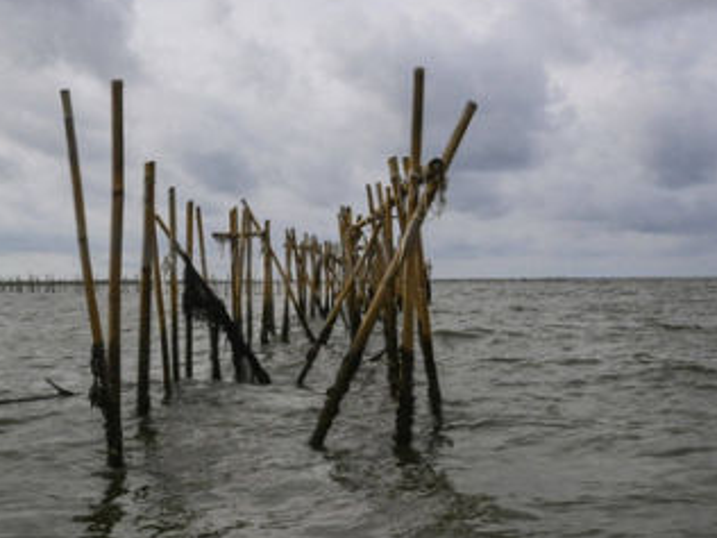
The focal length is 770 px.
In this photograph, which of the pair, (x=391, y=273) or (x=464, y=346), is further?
(x=464, y=346)

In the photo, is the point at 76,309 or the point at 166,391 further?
the point at 76,309

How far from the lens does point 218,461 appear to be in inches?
312

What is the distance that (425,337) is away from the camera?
9771 millimetres

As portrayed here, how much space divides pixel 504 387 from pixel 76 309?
4346 cm

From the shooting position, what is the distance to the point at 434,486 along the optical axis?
7.05 meters

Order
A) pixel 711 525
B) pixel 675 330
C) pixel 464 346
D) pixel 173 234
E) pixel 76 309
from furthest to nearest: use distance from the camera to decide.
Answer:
1. pixel 76 309
2. pixel 675 330
3. pixel 464 346
4. pixel 173 234
5. pixel 711 525

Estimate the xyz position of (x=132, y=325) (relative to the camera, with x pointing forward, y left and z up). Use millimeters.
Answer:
(30863, 9276, -2351)

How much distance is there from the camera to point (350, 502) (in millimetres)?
6497

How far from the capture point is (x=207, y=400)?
39.3ft

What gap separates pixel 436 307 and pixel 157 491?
40.8 m

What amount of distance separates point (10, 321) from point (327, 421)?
3308 centimetres

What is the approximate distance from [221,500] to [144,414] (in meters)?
3.99

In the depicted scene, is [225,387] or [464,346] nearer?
[225,387]

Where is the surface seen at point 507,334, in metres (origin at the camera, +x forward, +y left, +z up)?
(25.58, -4.66, -2.13)

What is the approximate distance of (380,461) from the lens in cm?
800

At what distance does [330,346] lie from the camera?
853 inches

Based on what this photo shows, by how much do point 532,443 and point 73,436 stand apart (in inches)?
213

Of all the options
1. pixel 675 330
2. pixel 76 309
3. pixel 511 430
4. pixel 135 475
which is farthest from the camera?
pixel 76 309

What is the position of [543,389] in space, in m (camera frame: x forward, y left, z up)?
(13.42, -3.03, -2.02)

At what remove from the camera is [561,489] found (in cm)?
707

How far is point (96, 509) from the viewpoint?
6183 millimetres

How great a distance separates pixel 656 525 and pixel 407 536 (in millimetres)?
1914
